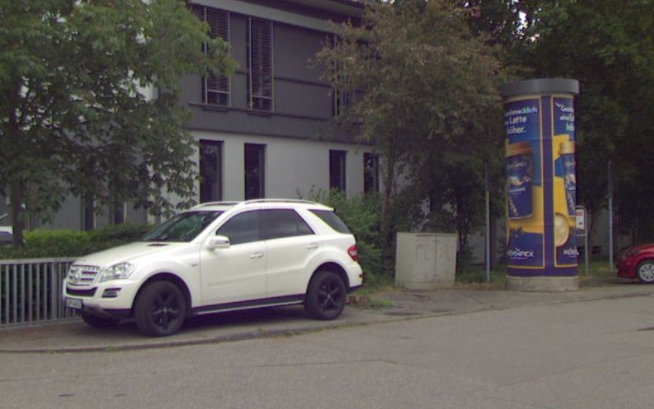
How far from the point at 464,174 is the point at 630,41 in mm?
4924

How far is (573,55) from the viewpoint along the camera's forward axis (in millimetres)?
20472

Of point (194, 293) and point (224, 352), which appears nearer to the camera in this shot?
point (224, 352)

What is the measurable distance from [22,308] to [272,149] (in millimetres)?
10392

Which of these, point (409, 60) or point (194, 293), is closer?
point (194, 293)

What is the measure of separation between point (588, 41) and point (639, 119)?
3444mm

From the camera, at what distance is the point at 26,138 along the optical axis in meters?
13.9

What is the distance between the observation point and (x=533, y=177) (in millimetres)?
17021

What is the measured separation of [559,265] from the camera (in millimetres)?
16930

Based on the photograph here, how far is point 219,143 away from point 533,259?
8.49m

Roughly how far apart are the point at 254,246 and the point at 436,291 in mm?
5219

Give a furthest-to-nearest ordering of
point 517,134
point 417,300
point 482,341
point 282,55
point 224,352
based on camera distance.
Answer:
point 282,55
point 517,134
point 417,300
point 482,341
point 224,352

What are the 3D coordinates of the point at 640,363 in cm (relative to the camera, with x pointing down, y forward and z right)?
(153, 853, 311)

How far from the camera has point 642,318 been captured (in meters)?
12.6

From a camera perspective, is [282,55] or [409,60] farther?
[282,55]

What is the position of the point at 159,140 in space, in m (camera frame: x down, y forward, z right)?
(-1.09, 14.44, -2.99)

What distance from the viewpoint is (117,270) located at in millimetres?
10417

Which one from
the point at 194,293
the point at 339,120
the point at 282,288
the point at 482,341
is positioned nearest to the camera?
the point at 482,341

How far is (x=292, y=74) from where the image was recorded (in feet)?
74.6

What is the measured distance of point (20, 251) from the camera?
1245 centimetres

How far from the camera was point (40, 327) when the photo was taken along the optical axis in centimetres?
1175

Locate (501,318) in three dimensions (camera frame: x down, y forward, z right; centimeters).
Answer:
(164, 1260, 259)

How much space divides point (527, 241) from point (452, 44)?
4104 millimetres
